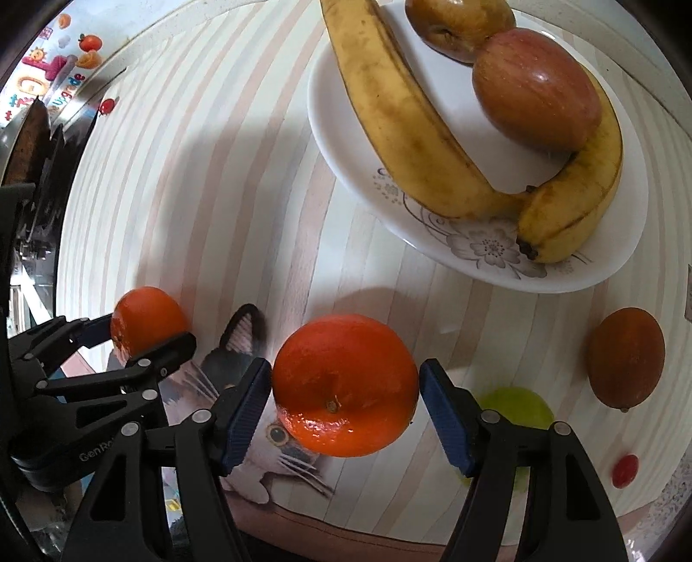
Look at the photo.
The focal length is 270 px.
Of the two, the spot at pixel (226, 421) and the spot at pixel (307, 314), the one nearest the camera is the spot at pixel (226, 421).
